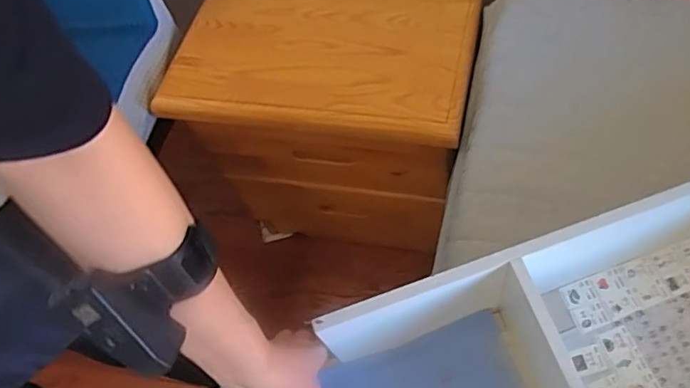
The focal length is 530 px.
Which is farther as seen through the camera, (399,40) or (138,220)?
(399,40)

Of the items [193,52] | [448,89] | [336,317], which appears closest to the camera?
[336,317]

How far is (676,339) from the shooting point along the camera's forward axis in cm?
51.9

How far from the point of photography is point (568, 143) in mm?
654

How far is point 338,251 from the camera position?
1.141 metres

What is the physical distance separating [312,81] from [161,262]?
479mm

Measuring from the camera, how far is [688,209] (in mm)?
484

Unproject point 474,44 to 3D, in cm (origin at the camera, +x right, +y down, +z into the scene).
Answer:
(19.1, -21.8, 77.0)

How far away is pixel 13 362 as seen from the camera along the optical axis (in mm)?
505

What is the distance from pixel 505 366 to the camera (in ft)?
1.740

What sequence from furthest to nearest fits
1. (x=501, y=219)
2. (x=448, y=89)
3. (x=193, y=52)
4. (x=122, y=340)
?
(x=193, y=52), (x=448, y=89), (x=501, y=219), (x=122, y=340)

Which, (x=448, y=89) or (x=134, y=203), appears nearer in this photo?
(x=134, y=203)

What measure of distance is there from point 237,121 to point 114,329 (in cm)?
52.2

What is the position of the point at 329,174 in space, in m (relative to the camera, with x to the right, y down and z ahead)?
(-0.020, -0.031, 0.887)

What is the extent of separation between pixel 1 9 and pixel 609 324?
564 mm

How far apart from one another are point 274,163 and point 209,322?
0.541 metres

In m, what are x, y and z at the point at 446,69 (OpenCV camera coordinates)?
(0.144, -0.173, 0.738)

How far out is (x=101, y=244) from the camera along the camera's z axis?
335 mm

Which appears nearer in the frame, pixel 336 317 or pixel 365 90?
pixel 336 317

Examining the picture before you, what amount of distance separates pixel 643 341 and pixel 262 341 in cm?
41.2

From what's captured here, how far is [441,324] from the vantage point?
0.569 m

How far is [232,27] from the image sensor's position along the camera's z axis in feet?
2.813

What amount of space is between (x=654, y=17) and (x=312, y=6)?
50.7 centimetres
